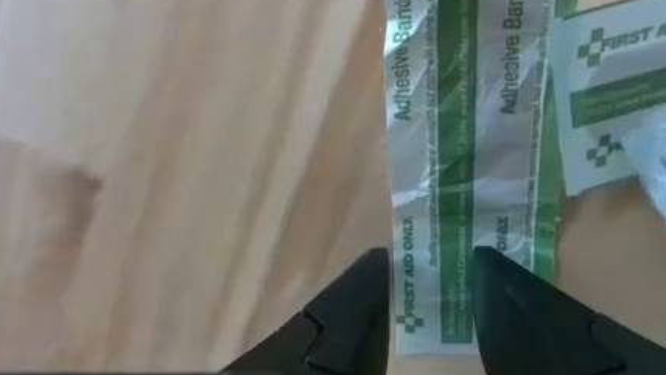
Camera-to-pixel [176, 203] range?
11.1 cm
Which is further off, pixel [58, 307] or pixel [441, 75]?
pixel [58, 307]
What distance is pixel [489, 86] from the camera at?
9.0 cm
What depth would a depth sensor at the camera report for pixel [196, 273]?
11.3 cm
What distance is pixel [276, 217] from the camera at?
10.6 cm
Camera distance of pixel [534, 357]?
6.9 cm
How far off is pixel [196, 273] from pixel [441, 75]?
6.7 cm
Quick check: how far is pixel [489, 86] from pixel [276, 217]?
5.0 cm
